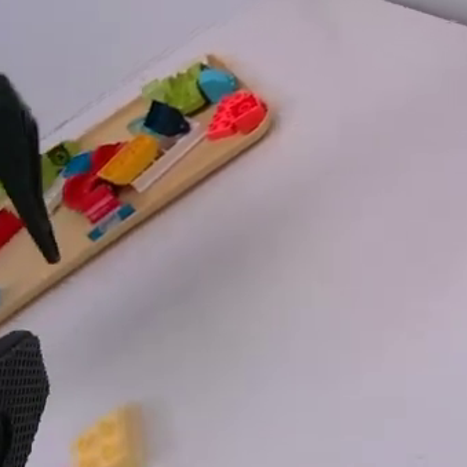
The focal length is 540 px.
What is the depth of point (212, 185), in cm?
51.9
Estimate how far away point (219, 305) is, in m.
0.396
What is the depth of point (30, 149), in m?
0.246
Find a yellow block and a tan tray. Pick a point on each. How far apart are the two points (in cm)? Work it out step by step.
Yellow block: at (108, 451), depth ≈ 31.9 cm
Tan tray: at (22, 274), depth ≈ 54.8 cm
Gap across the image ≈ 17.7 cm
Depth gap = 54.8 - 31.9 = 22.9 cm
Distance = sqrt(gap across the image^2 + depth gap^2) = sqrt(17.7^2 + 22.9^2) = 28.9 cm
